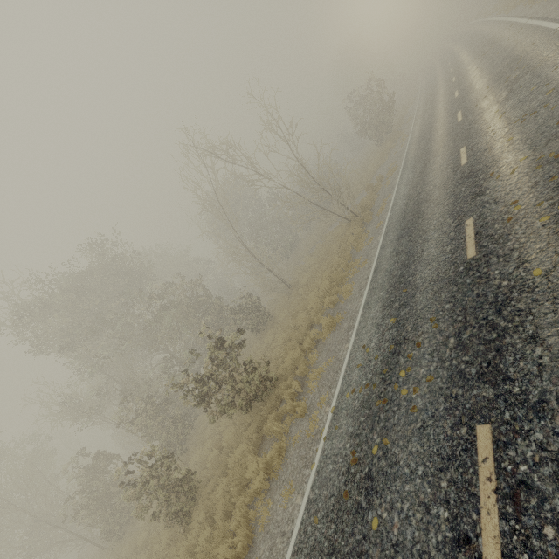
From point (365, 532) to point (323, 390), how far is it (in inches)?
157

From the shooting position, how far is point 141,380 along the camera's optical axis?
18.9 meters

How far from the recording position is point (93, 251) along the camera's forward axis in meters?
20.1

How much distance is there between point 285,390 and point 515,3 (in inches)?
1138

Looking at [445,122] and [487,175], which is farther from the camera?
[445,122]

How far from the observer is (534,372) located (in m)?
3.39

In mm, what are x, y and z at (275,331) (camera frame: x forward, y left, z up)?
(16484, 232, -3065)

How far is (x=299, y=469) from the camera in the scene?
6.55 metres

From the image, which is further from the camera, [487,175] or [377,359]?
[487,175]

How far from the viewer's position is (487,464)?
3.19m

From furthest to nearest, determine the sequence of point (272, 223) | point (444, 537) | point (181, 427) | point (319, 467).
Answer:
point (272, 223) > point (181, 427) > point (319, 467) > point (444, 537)

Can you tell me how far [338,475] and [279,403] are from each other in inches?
205

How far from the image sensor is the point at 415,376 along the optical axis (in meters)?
4.98

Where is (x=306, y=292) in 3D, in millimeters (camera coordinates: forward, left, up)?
(16328, -1556, -740)

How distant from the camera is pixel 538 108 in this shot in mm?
7359

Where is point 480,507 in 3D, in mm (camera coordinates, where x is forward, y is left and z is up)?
(2986, -2151, -2440)

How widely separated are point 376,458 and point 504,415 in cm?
209

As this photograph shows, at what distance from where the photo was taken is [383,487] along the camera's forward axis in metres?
4.12

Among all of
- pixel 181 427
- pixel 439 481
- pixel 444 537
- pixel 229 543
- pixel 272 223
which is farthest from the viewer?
pixel 272 223

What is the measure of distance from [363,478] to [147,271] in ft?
68.5

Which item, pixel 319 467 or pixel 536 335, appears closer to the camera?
pixel 536 335

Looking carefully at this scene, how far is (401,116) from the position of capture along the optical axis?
30.1 metres
